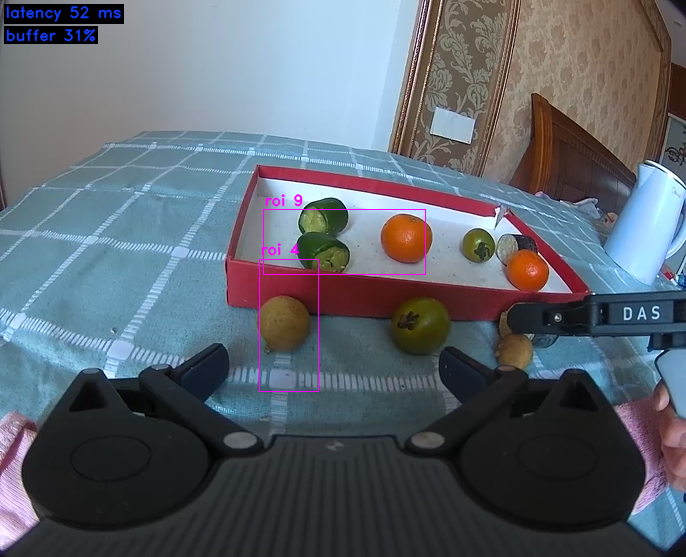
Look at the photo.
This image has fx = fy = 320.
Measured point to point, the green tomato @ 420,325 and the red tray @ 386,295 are 0.03 meters apart.
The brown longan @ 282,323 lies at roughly 0.15 meters from the camera.
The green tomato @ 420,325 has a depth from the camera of 0.17 meters.
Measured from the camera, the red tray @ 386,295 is 0.18 meters away.
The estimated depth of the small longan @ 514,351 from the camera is 0.17 meters.
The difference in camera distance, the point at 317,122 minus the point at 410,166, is 0.24 meters.
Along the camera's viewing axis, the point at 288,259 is 0.23 meters out.
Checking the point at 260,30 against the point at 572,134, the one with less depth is the point at 260,30.
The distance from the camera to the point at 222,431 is 0.06 meters.
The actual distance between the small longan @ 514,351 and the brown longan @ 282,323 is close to 0.14 meters.
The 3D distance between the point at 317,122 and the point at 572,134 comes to 1.16 meters.
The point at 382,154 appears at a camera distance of 0.64 meters.
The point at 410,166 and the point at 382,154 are 0.08 meters apart.
